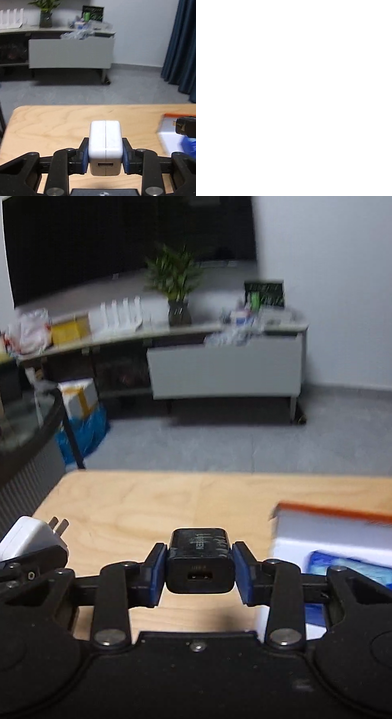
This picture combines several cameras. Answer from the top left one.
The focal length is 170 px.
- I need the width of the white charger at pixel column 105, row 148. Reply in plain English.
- A gripper closing on the white charger at pixel column 105, row 148 needs an opening of about 2.4 centimetres.
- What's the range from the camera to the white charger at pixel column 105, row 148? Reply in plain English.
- Measured from the camera, the white charger at pixel column 105, row 148 is 11.5 centimetres away.
